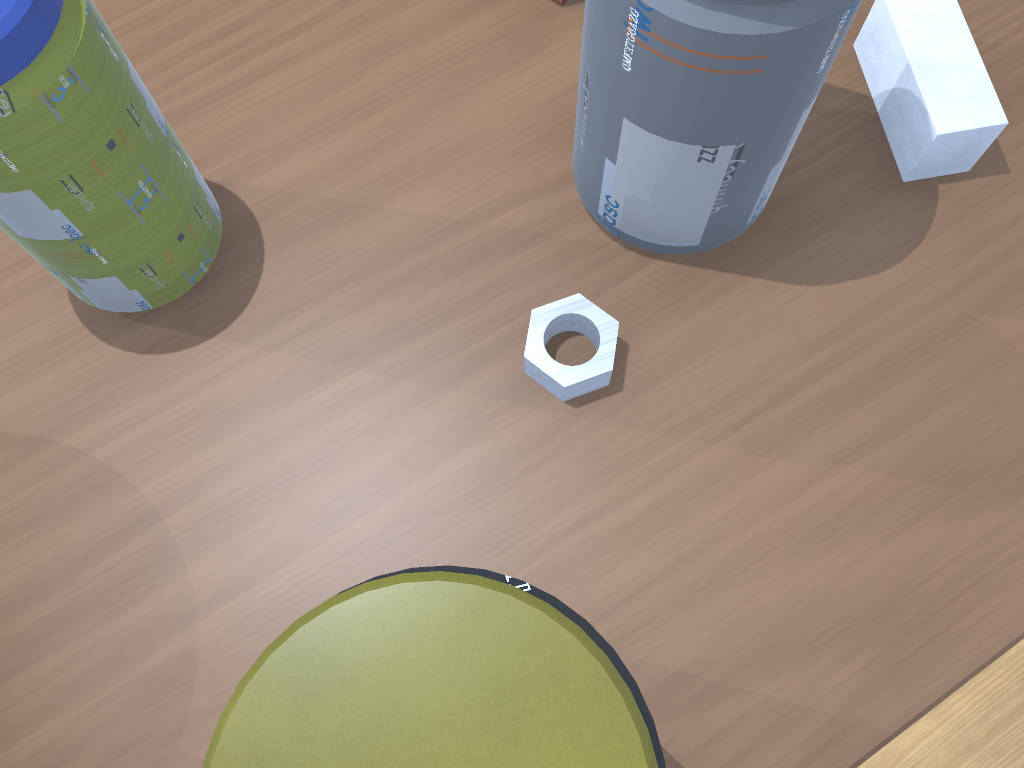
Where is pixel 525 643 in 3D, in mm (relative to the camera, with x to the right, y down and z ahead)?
(2, 47, 167)

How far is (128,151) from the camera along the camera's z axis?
0.28m

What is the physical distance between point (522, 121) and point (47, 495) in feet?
0.77

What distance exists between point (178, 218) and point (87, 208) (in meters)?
0.04

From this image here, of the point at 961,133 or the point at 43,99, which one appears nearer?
the point at 43,99

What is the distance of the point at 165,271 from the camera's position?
0.33 meters

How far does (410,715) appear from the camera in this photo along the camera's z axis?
16.3 cm

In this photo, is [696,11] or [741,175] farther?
[741,175]

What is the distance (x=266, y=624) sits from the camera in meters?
0.32

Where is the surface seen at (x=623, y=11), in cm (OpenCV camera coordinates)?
(3.0, -10.2, 25.0)

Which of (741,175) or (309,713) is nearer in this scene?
(309,713)

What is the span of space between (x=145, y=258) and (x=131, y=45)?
0.439 ft

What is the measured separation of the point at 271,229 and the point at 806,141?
0.22 meters

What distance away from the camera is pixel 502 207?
36.7cm

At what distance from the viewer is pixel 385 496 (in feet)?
1.08

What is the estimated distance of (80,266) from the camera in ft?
1.02

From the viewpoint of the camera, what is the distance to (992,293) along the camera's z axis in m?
0.35
